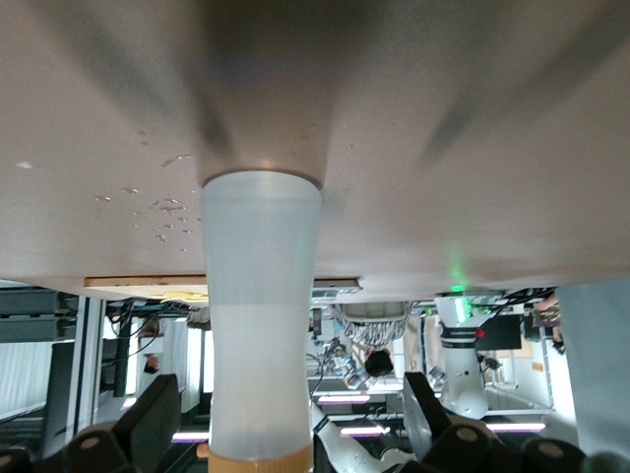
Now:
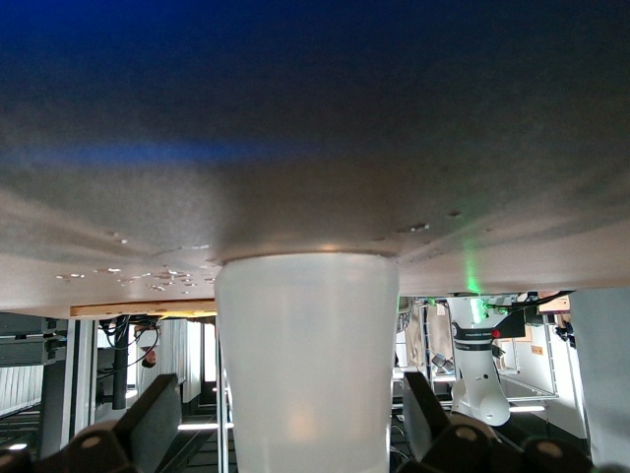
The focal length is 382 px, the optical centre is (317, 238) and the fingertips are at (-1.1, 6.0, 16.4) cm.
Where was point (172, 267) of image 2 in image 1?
[173, 190]
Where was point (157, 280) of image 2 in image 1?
[162, 217]
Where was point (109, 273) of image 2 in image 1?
[131, 196]
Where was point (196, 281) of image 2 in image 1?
[191, 222]
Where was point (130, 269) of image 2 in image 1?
[146, 192]
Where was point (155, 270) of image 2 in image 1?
[161, 195]
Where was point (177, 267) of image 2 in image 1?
[176, 190]
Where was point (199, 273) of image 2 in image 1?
[192, 205]
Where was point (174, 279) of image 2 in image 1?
[174, 216]
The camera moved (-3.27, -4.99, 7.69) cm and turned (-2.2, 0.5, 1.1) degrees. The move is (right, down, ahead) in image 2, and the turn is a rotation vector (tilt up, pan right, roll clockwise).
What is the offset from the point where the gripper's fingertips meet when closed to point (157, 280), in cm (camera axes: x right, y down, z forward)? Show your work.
Same point in image 1: (162, 217)
Lens distortion: small
Without the rotation = (162, 217) rotated by (2.2, -0.5, -1.1) degrees = (157, 205)
Shift in y = 205 - 280 = -75 px
Pixels from centre = 205 - 238 = -33 px
Depth = (focal length * move down - pixels from centre * move ahead) / shift = (382 * (-4.99) - (-33) * 7.69) / (-75) = (-1906.18 - (-253.77)) / (-75) = -1652.41 / (-75) = 22.0 cm
Right of the camera = (x - centre x) * depth / focal length = (157 - 317) * 22.0 / 382 = -9.2 cm
Down from the camera = (y - centre y) * depth / focal length = (280 - 238) * 22.0 / 382 = 2.4 cm
From the fingertips = (right, down, depth) - fingertips = (-9.2, 2.4, 22.0) - (-1.1, 6.0, 16.4) = (-8.1, -3.6, 5.6) cm
Would the fingertips close on that exact spot? no
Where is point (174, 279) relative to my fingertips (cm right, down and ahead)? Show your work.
Same point in image 1: (174, 216)
Lens distortion: small
Without the rotation = (174, 216) rotated by (2.2, -0.5, -1.1) degrees = (169, 204)
Shift in y = 204 - 279 = -75 px
Pixels from centre = 204 - 238 = -34 px
Depth = (focal length * move down - pixels from centre * move ahead) / shift = (382 * (-4.99) - (-34) * 7.69) / (-75) = (-1906.18 - (-261.46)) / (-75) = -1644.72 / (-75) = 21.9 cm
Right of the camera = (x - centre x) * depth / focal length = (174 - 317) * 21.9 / 382 = -8.2 cm
Down from the camera = (y - centre y) * depth / focal length = (279 - 238) * 21.9 / 382 = 2.4 cm
From the fingertips = (right, down, depth) - fingertips = (-8.2, 2.4, 21.9) - (-1.1, 6.0, 16.4) = (-7.1, -3.6, 5.5) cm
Would the fingertips close on that exact spot? no
